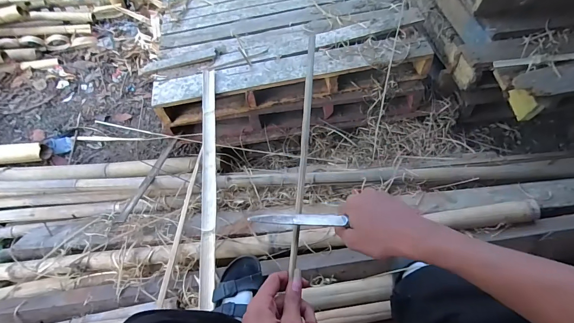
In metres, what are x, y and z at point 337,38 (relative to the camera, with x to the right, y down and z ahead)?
(0.183, -0.445, 1.130)

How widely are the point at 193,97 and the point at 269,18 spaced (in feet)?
1.58

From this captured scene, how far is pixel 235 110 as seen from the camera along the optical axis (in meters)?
1.14

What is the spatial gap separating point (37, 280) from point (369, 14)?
55.47 inches

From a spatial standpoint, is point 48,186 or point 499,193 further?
point 48,186

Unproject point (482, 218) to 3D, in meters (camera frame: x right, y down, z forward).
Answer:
(0.464, 0.134, 0.743)

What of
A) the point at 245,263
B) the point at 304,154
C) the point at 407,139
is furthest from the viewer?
the point at 407,139

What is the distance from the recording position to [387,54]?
1.07 m

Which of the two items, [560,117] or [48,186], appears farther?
[560,117]

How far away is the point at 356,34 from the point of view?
1.12 m

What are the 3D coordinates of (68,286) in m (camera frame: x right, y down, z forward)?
(-0.616, 0.353, 0.883)

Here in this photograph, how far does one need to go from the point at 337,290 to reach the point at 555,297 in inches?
21.41

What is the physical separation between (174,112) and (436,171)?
0.89 m

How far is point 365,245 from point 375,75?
0.91 m

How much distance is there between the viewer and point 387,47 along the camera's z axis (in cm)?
107.8

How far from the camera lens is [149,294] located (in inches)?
31.21

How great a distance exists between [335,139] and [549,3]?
2.507 feet

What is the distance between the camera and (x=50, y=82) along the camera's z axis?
1581 millimetres

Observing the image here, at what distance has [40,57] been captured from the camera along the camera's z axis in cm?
166.4

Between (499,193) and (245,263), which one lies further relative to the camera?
(499,193)

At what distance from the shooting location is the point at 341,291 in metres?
0.75

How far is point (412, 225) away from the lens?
35.1cm

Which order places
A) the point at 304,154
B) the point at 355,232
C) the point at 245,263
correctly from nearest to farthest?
the point at 355,232 < the point at 304,154 < the point at 245,263
